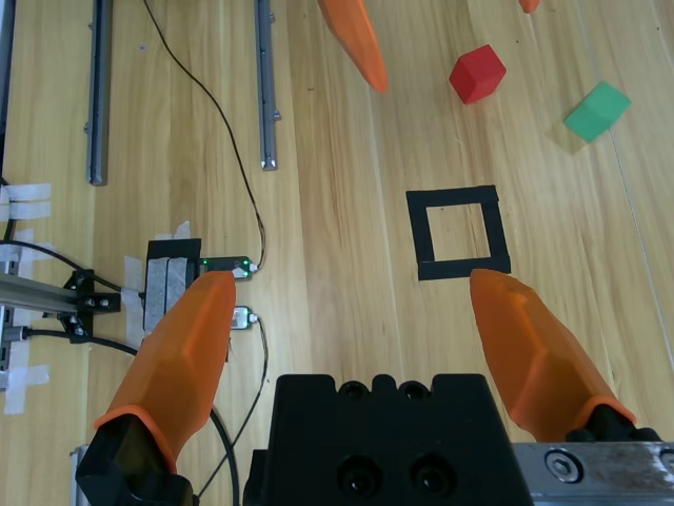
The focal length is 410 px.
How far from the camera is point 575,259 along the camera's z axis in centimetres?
45.1

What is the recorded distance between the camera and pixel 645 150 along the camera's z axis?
19.04 inches

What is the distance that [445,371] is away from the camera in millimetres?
423

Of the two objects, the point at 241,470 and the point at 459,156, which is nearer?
the point at 241,470

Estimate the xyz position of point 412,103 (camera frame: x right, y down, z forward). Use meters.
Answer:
(0.089, -0.187, 0.487)

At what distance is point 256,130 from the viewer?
47.3 centimetres

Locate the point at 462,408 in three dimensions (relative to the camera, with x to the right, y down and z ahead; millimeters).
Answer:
(23, 27, 76)

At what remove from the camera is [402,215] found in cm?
45.6

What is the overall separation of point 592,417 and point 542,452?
0.023 meters

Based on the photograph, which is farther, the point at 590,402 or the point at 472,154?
the point at 472,154

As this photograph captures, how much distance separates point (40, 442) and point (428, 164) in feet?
1.602

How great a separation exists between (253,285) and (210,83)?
0.247m

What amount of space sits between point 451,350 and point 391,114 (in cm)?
27.6

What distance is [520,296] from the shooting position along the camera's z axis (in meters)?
0.121

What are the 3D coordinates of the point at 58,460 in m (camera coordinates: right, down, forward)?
(-0.266, 0.189, 0.390)

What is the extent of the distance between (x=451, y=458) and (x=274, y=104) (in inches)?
18.34

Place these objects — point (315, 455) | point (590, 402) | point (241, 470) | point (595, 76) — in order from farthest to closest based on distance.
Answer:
point (595, 76) > point (241, 470) > point (590, 402) > point (315, 455)

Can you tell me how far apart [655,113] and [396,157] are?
1.067ft

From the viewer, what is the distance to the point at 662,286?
0.447 meters

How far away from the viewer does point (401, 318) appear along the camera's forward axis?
432 millimetres

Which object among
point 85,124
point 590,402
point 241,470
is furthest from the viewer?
point 85,124

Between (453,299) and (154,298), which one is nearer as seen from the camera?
(154,298)

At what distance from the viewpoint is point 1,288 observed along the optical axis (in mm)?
300
